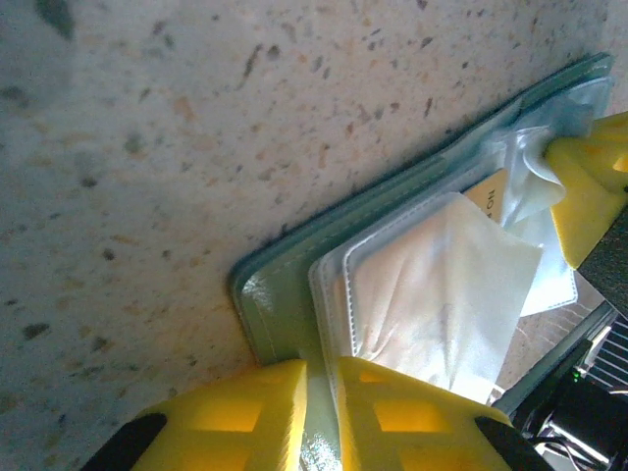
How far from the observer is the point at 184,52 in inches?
2.00

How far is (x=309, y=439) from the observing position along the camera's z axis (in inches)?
4.23

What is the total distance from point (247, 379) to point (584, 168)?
11.2 cm

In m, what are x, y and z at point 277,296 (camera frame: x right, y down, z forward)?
(-0.007, 0.012, 0.076)

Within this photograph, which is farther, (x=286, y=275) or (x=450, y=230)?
(x=450, y=230)

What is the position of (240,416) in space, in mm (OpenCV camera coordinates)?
(-13, 33, 70)

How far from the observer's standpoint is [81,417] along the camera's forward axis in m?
0.062

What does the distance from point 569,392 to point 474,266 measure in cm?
38.6

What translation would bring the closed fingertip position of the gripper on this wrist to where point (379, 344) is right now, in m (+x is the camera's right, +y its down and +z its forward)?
(0.015, -0.006, 0.004)

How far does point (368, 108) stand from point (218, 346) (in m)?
0.056

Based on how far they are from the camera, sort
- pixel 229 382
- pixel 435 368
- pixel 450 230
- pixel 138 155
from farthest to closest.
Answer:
pixel 435 368, pixel 450 230, pixel 229 382, pixel 138 155

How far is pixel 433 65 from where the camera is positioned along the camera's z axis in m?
0.084

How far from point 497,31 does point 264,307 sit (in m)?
0.089

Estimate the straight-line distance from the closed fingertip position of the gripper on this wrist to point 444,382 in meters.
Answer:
0.063

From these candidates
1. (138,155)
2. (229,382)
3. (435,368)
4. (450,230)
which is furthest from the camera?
(435,368)

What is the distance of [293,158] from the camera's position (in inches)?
2.74

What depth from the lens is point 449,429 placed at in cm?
5.9

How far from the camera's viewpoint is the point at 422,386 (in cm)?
7.3

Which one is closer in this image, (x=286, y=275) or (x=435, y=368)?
(x=286, y=275)

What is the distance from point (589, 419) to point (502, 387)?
0.638ft

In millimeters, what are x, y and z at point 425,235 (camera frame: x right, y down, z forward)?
(27, 0, 93)

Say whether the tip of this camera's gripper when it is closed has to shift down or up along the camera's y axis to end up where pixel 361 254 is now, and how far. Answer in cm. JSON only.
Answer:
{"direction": "up", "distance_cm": 3.0}

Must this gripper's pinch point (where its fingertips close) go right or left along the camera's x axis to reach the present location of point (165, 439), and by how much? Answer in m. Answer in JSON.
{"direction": "left", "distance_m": 0.024}

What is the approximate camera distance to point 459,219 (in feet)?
0.331

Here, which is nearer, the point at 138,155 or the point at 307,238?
the point at 138,155

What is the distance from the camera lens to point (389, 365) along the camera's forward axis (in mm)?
105

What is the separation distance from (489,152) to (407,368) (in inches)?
2.63
